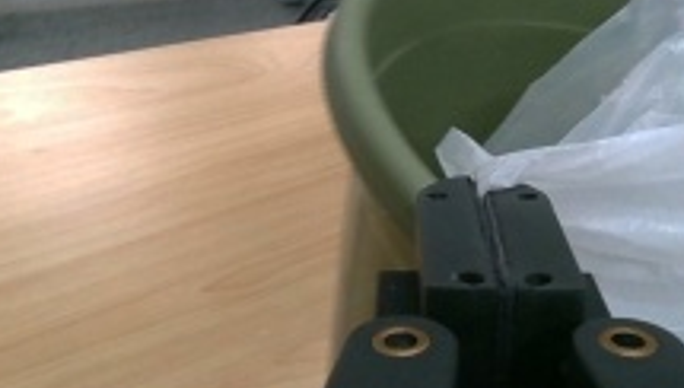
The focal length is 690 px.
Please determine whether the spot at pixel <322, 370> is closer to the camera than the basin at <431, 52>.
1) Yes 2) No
2) No

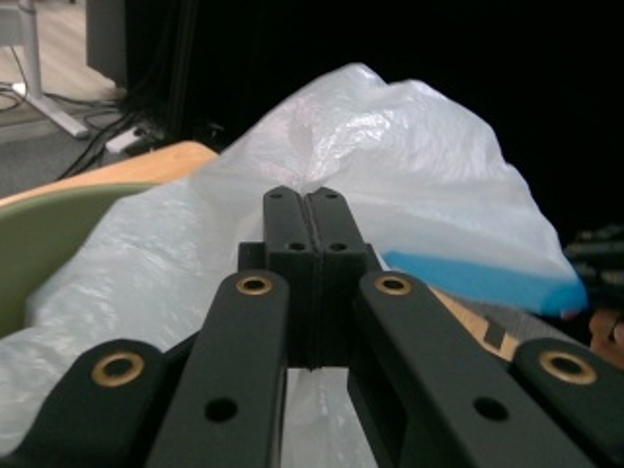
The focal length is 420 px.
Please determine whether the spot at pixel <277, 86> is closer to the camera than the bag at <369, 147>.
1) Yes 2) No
2) No

